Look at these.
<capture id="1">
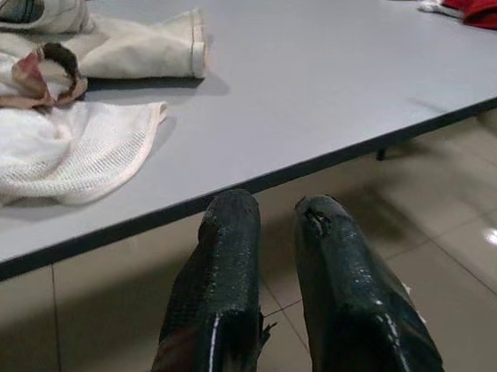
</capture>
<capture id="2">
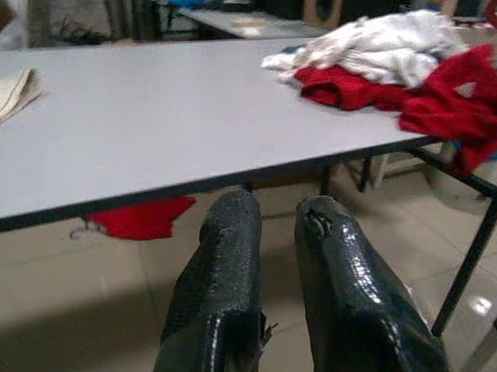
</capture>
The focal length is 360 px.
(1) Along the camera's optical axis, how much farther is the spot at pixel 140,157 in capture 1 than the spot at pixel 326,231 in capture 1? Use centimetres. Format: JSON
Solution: {"estimate_cm": 21.0}
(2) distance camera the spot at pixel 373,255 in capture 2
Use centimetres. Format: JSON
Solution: {"estimate_cm": 7.0}
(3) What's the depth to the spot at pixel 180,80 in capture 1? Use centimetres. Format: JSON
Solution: {"estimate_cm": 40.4}
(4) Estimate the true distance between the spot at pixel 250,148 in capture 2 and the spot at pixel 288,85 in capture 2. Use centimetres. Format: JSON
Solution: {"estimate_cm": 26.6}
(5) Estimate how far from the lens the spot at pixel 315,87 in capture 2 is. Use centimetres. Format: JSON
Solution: {"estimate_cm": 57.7}
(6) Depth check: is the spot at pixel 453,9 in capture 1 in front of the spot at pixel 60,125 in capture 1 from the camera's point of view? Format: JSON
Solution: {"estimate": false}
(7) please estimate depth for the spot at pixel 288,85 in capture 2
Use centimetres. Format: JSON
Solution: {"estimate_cm": 65.5}
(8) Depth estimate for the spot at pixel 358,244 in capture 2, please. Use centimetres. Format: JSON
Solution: {"estimate_cm": 7.1}
